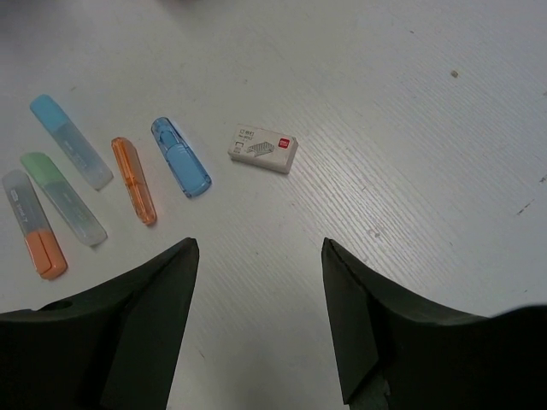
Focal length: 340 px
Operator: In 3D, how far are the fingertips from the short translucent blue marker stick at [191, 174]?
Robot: About 170 mm.
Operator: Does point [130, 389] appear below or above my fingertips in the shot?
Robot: Below.
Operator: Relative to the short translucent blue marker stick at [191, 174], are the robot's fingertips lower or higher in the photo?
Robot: Lower.
